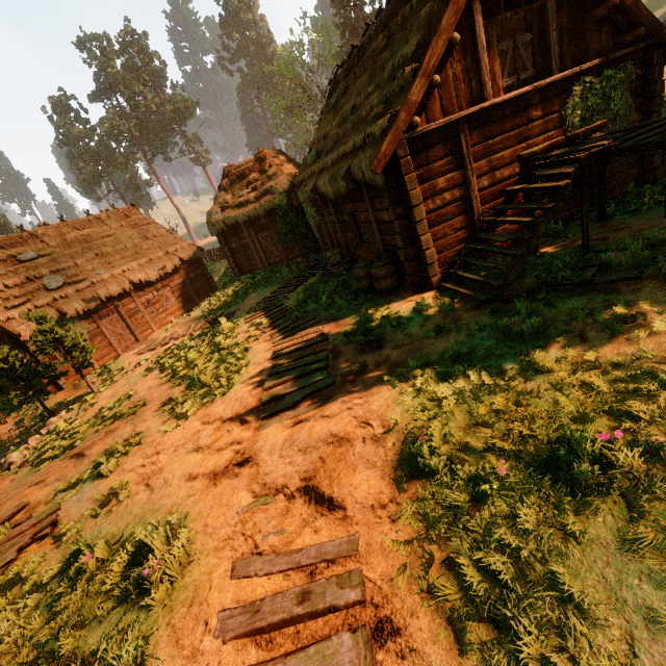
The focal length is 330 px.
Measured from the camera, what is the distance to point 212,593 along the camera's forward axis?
3404 mm

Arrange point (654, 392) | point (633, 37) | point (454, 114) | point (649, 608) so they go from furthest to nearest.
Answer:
1. point (633, 37)
2. point (454, 114)
3. point (654, 392)
4. point (649, 608)

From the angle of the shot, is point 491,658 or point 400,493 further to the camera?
point 400,493

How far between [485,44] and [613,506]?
975 cm

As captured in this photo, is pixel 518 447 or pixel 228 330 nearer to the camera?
pixel 518 447

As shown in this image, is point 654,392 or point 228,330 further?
point 228,330

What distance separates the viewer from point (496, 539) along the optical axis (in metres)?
2.94

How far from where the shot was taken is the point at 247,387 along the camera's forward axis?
7.61m

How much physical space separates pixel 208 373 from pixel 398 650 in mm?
7378

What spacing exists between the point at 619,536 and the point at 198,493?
4.93 meters

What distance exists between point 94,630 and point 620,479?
5.22 metres

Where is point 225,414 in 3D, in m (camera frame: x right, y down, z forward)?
(-2.23, 1.69, 6.88)

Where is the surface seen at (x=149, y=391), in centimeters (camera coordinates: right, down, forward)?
(-551, 176, 998)

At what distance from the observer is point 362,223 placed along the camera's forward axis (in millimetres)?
11492

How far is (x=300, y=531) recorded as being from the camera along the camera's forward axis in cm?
373

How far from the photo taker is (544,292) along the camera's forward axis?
6395 mm

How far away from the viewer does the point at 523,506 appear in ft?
10.2

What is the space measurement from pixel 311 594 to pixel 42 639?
2906 millimetres

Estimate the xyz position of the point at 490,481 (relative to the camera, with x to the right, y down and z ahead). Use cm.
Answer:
(159, 150, 336)

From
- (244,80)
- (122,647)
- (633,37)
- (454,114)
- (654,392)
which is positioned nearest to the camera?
(122,647)

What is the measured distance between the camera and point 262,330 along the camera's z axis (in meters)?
10.6

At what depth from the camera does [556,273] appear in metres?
6.57

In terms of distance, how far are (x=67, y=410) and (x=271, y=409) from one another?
423 inches
